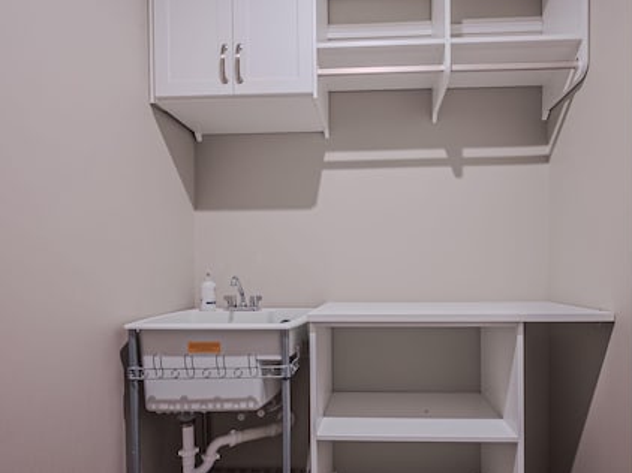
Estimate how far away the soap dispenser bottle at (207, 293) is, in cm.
172.5
